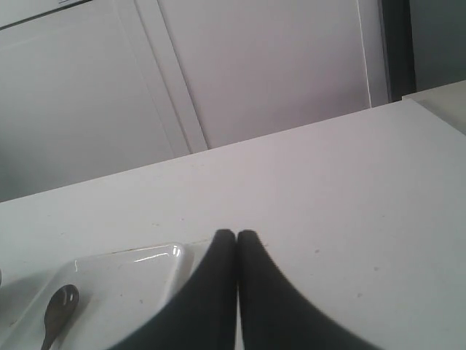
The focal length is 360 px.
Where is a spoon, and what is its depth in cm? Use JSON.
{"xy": [59, 307], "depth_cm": 43.3}
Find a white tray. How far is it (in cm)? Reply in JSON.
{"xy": [124, 292], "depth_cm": 44.4}
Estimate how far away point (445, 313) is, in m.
0.295
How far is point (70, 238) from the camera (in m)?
0.608
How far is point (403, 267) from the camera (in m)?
0.349
